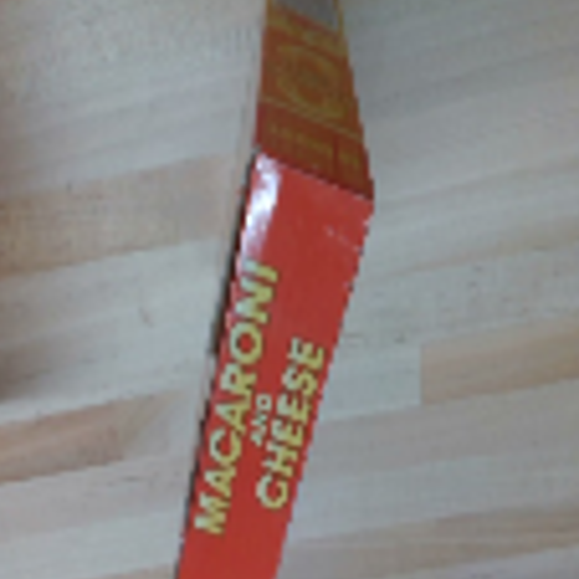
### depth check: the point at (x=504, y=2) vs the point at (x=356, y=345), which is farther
point at (x=356, y=345)

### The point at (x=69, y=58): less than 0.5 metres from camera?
Yes

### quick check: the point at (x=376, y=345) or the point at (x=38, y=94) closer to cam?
point at (x=38, y=94)

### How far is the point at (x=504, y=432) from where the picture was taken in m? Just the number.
0.377

